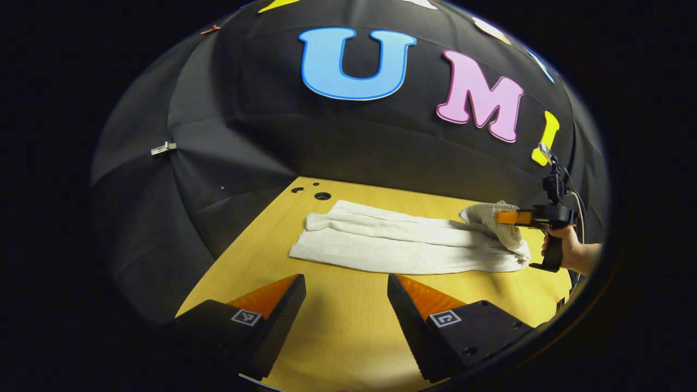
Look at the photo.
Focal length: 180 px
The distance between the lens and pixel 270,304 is 8.6 centimetres.
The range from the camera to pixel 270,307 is 8.2 centimetres.
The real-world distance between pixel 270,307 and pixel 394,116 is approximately 53.6 centimetres.
